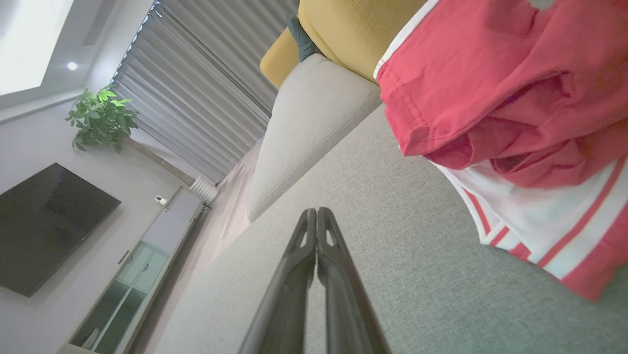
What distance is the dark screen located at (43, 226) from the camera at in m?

2.01 meters

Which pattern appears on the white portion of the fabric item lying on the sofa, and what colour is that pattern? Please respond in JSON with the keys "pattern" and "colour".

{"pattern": "stripes", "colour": "red"}

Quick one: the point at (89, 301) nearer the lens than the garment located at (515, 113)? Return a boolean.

False

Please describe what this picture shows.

The picture shows a tilted view of a living room, with a crumpled red and white cloth on a grey sofa with yellow cushions, a gripper in the foreground, and a leafy plant, window blinds and a wall-mounted screen in the background.

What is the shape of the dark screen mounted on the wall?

Rectangular

